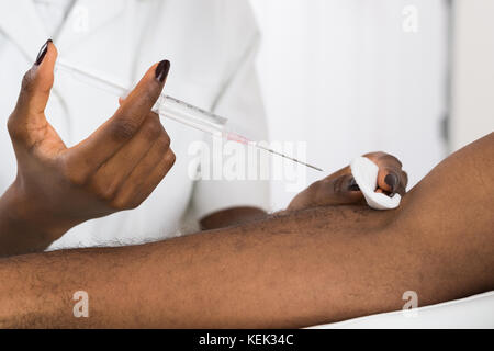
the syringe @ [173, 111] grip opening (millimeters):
12
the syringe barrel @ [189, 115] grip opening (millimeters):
12
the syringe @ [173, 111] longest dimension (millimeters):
177
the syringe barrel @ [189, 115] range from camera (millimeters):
557
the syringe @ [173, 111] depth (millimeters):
556
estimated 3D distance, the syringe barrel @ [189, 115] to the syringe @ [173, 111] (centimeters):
1.0
